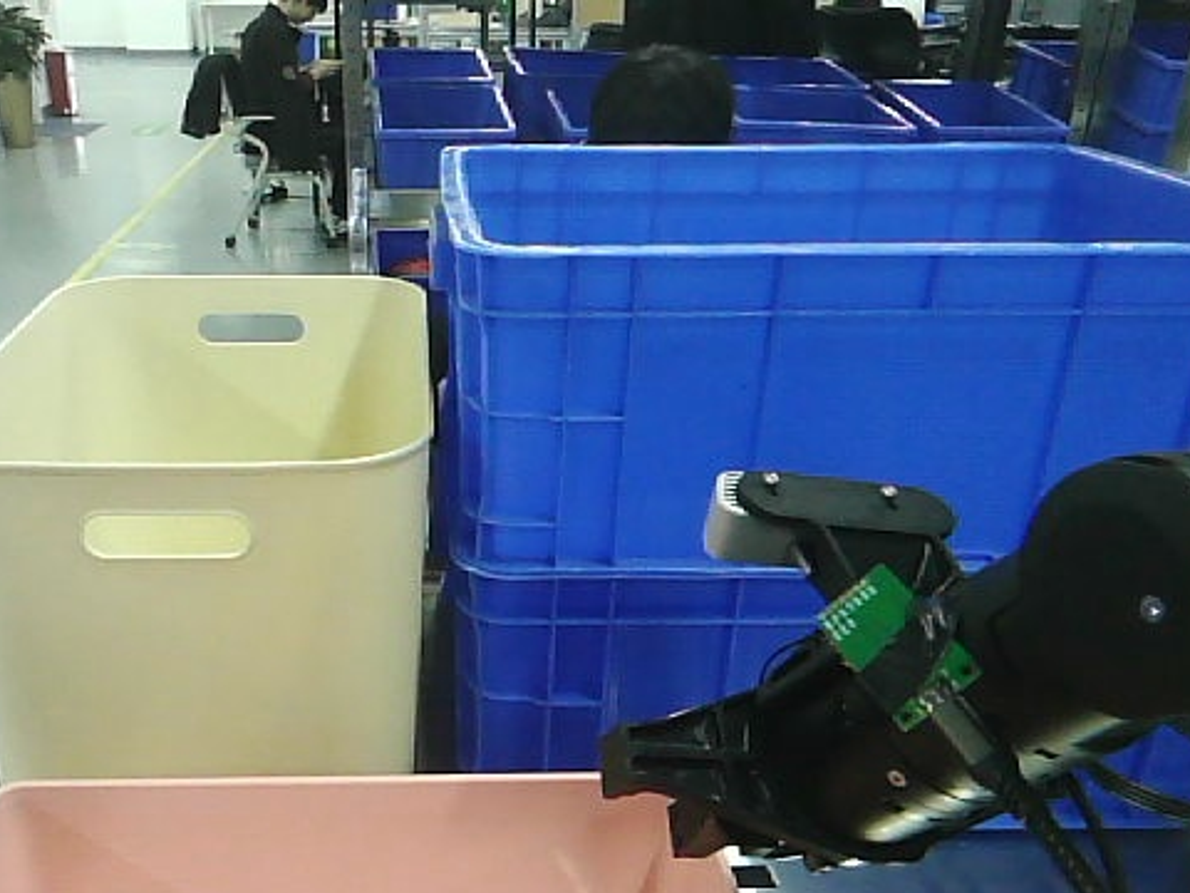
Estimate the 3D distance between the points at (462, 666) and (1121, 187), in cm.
49.5
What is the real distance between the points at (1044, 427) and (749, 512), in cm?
27.2
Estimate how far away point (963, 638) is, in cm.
31.7
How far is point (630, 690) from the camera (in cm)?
64.4
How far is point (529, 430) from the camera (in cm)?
58.0
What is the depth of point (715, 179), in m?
0.82
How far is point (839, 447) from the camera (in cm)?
58.8
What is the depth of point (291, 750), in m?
0.63
